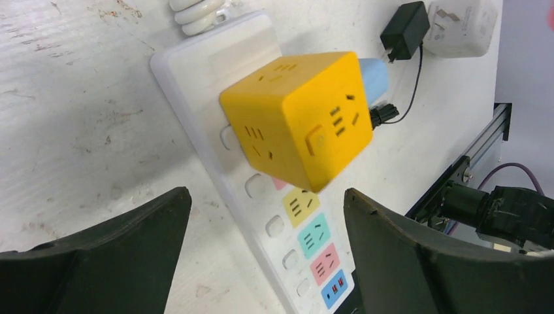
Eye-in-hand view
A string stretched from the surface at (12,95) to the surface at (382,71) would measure 21.1 cm.
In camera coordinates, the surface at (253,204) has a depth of 20.6 cm.
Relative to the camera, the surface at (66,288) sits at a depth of 6.3 cm.
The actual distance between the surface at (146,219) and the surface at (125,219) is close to 0.7 cm.
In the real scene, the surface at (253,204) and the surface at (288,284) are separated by 9.3 cm, point to point.
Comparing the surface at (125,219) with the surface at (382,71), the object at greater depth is the surface at (382,71).
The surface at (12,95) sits 13.7 cm from the camera.
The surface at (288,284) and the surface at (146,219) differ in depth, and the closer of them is the surface at (146,219).
